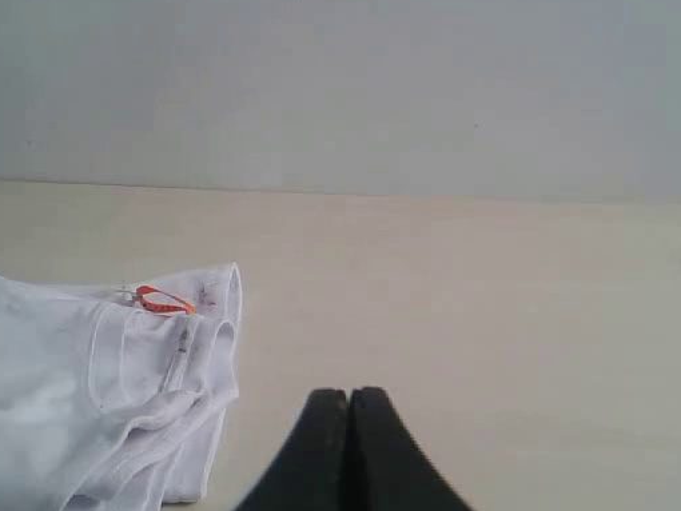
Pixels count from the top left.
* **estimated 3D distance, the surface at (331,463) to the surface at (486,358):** 378mm
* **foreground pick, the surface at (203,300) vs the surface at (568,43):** The surface at (203,300)
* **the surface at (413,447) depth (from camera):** 94mm
